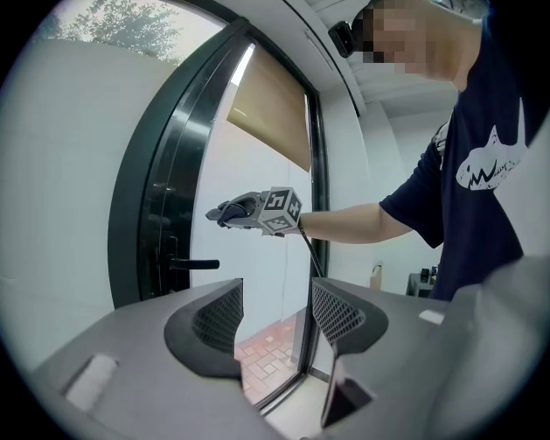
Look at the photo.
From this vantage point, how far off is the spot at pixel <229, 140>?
42.3 centimetres
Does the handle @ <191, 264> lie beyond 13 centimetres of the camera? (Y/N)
Y
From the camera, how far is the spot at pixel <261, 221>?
27.6 centimetres
